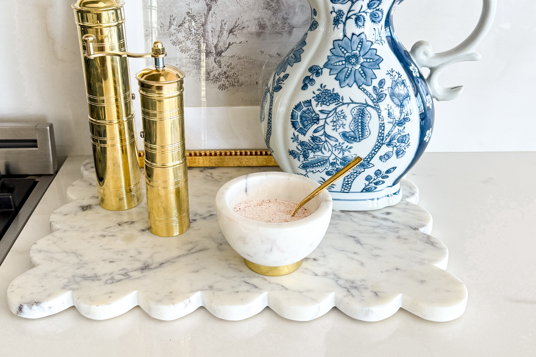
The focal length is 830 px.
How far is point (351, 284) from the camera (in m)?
0.705
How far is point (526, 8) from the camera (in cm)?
92.7
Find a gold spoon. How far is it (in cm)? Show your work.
Pixel: (327, 183)
Opposite edges: (291, 214), (361, 158)
Size in pixels = √((361 − 291)² + (214 − 158)²) = 90 px
Real size ≈ 8.1 cm
Depth = focal length × real size / size in pixels = 830 × 8.1 / 90 = 74.7 cm
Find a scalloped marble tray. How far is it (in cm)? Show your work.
Pixel: (222, 278)
Opposite edges: (32, 260), (464, 288)
Size in pixels = √((464 − 32)² + (288 − 260)²) = 433 px
Real size ≈ 38.0 cm
Depth = focal length × real size / size in pixels = 830 × 38.0 / 433 = 72.8 cm
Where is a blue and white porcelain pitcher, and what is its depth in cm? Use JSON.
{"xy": [360, 74], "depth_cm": 78.2}
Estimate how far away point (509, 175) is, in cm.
92.3
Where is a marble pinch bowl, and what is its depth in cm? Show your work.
Pixel: (272, 235)
Opposite edges: (214, 202), (322, 237)
Size in pixels = √((322 − 214)² + (237 − 202)²) = 114 px
Real size ≈ 9.6 cm
Depth = focal length × real size / size in pixels = 830 × 9.6 / 114 = 69.9 cm
